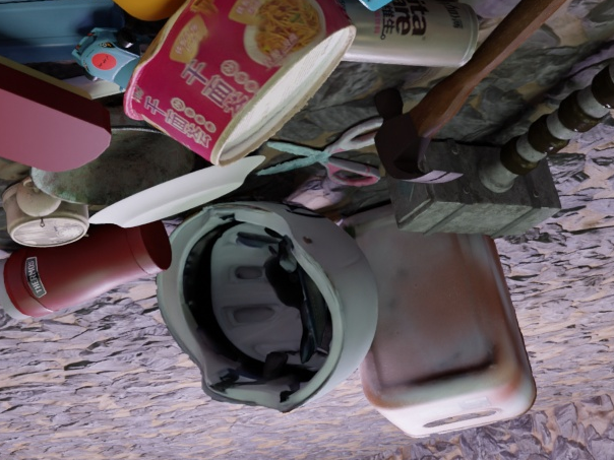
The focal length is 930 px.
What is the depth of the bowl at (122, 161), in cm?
88.8
